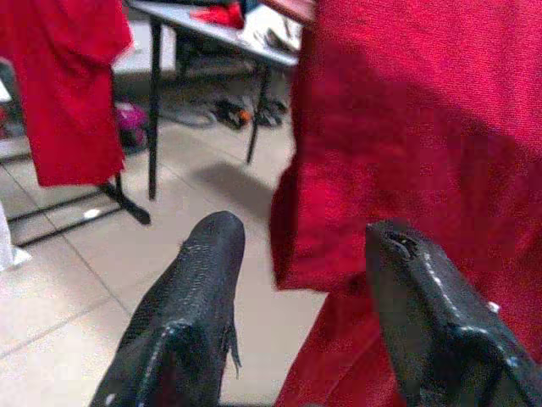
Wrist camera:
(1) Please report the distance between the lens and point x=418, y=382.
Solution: The distance between the lens and point x=418, y=382 is 2.6in.
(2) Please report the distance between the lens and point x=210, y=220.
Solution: The distance between the lens and point x=210, y=220 is 3.7in.
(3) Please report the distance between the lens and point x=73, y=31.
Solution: The distance between the lens and point x=73, y=31 is 34.3in.
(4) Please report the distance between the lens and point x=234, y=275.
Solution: The distance between the lens and point x=234, y=275 is 3.3in.
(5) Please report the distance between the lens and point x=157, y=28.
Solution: The distance between the lens and point x=157, y=28 is 39.1in.
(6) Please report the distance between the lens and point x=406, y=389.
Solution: The distance between the lens and point x=406, y=389 is 2.8in.
